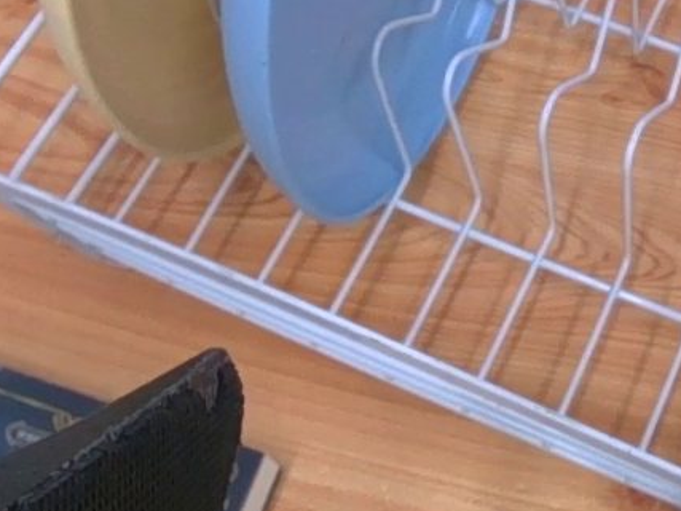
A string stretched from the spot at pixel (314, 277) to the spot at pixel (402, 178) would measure 5.2cm.
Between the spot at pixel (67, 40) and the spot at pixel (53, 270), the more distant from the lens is the spot at pixel (53, 270).
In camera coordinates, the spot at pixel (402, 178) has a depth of 39.8cm.
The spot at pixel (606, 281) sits 39.2cm from the camera.
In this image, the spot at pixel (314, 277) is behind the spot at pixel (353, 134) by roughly 5.5cm.
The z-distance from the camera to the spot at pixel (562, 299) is 39.3cm.
